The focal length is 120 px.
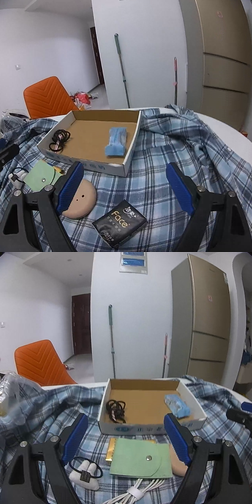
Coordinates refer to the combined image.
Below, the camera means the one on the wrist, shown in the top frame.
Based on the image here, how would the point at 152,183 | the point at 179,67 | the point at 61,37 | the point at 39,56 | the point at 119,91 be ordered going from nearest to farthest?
the point at 152,183 < the point at 179,67 < the point at 119,91 < the point at 39,56 < the point at 61,37

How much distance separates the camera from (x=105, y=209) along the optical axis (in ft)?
0.517

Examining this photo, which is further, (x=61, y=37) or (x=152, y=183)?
(x=61, y=37)

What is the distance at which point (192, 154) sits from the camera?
22.6 cm

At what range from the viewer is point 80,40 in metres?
2.643

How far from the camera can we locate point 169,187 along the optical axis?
180 millimetres

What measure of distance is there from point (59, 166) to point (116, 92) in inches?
49.95

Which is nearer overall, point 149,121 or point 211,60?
point 149,121

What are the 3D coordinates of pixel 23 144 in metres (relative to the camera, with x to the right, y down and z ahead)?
(-0.346, 0.057, 0.297)

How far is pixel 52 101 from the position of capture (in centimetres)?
85.2

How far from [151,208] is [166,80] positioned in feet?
4.277

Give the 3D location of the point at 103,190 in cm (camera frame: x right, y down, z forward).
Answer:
(-3.9, 11.4, 19.0)

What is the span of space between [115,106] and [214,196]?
1.497 metres

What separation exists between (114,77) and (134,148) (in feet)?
3.970

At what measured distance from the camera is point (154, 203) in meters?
0.160

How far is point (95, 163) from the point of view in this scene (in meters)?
0.205

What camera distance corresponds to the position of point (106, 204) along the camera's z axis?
0.545 ft
